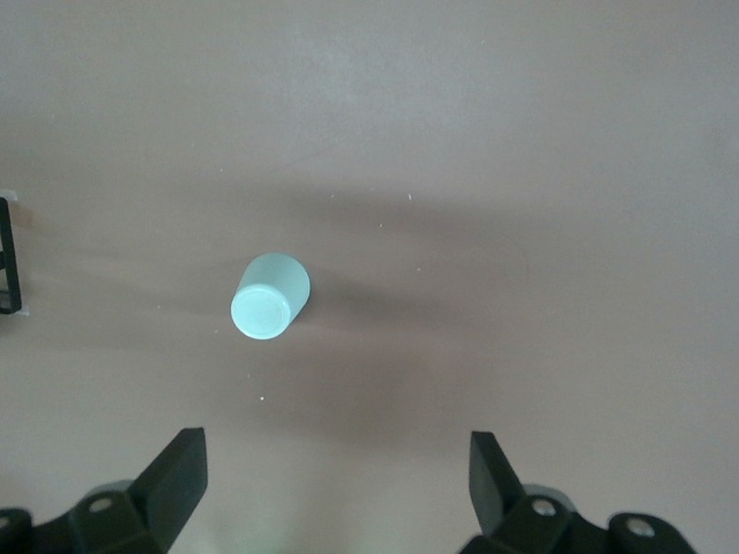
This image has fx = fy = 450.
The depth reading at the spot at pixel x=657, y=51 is 42 cm.
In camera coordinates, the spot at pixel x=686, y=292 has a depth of 49 cm.
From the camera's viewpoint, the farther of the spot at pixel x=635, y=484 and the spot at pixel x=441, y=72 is the spot at pixel x=635, y=484.
